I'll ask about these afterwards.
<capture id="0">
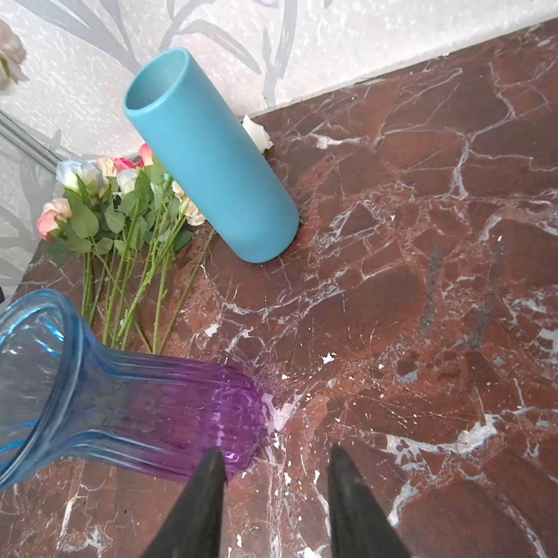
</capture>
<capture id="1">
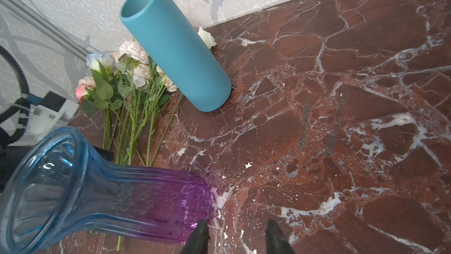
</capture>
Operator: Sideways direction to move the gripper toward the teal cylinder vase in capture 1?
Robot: left
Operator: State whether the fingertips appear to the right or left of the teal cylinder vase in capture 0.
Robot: right
